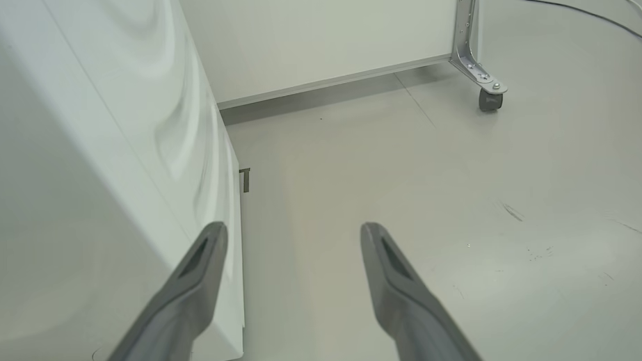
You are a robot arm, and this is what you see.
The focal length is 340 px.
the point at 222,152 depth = 26.3 inches
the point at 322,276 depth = 22.2 inches
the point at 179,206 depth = 13.5 inches
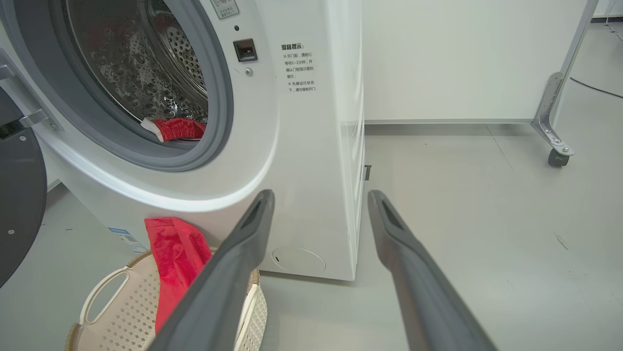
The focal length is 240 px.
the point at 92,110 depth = 16.1 inches
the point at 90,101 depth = 16.0 inches
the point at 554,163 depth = 28.8 inches
